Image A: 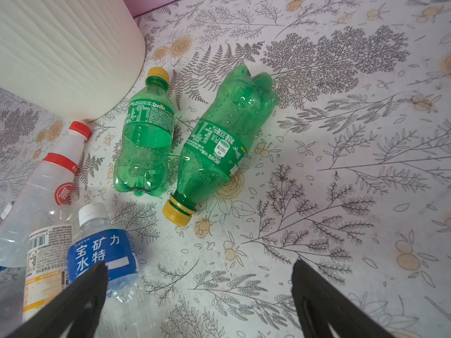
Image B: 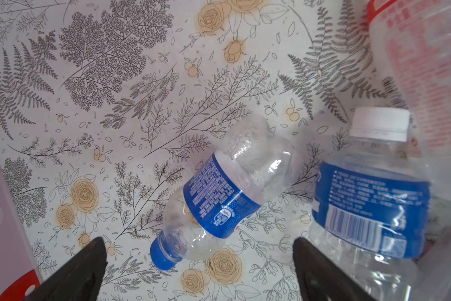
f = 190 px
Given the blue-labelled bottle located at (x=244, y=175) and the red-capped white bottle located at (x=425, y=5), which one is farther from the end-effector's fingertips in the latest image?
the red-capped white bottle
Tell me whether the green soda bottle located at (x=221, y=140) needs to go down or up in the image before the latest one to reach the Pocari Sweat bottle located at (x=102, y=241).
down
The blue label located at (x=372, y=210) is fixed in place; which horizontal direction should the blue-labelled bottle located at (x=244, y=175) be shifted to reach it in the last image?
right
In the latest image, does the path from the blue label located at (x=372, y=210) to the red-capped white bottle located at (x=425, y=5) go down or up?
up
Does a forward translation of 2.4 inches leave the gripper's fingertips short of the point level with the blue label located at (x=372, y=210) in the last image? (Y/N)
N
